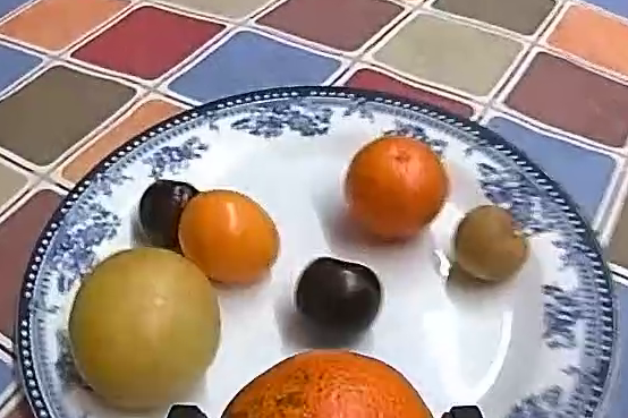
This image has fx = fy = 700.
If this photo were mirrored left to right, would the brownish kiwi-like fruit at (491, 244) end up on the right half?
No.
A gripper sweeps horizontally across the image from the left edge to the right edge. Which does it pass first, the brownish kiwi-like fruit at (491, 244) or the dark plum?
The dark plum.
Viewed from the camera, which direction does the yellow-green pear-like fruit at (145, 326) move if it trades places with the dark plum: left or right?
Right.
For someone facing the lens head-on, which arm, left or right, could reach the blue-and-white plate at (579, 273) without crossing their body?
Left.
